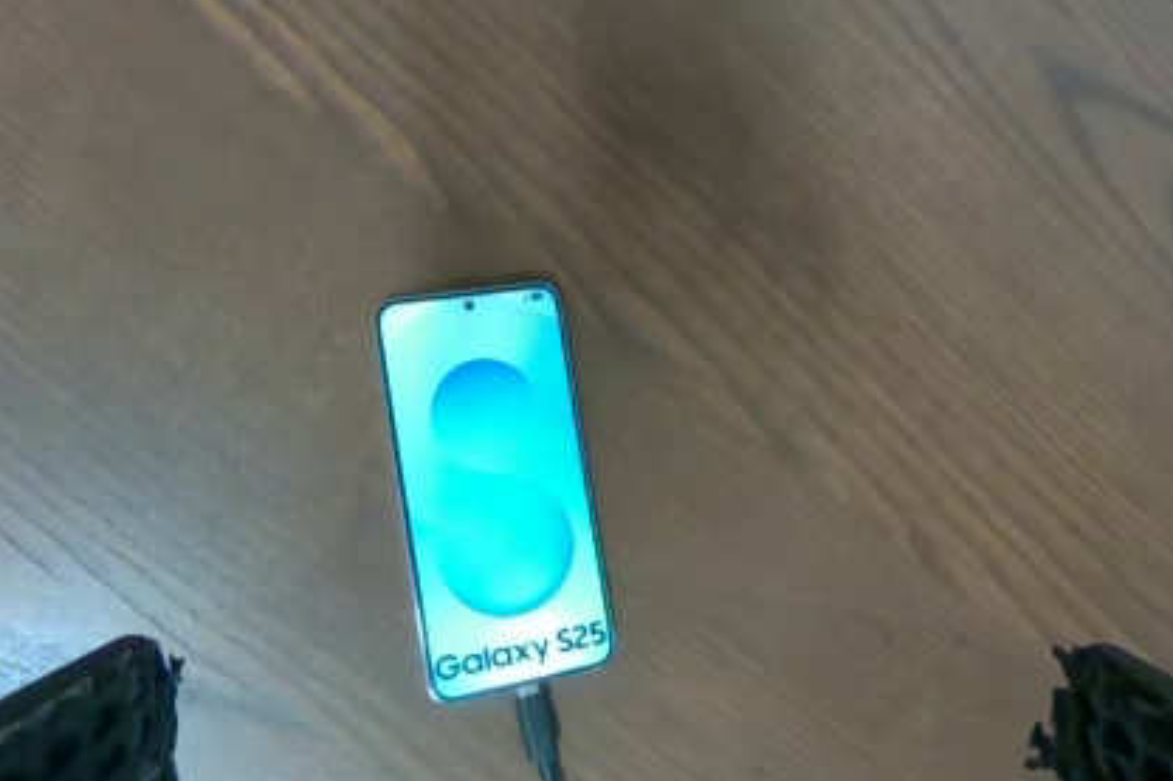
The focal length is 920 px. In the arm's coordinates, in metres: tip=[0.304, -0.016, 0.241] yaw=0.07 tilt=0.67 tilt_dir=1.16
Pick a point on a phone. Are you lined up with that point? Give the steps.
Phone: pixel (483, 410)
Spot straight below the gripper: (365, 550)
Gap right in the image ≈ 0.040 m
Gap up in the image ≈ 0.050 m
Image right, in the arm's axes = (cos(yaw), sin(yaw)) = (cos(0.07), sin(0.07)) = (0.998, 0.070)
Image up, in the arm's axes = (-sin(yaw), cos(yaw)) = (-0.070, 0.998)
Move = gap right × image right + gap up × image up = 0.040 × (0.998, 0.070) + 0.050 × (-0.070, 0.998) = (0.036, 0.053) m
Goal = tip + move = (0.304, -0.016) + (0.036, 0.053) = (0.340, 0.037) m
Distance to move = √(0.036² + 0.053²) = 0.064 m
Lined up (within 0.02 m)? 0.064 ≥ 0.02, so no
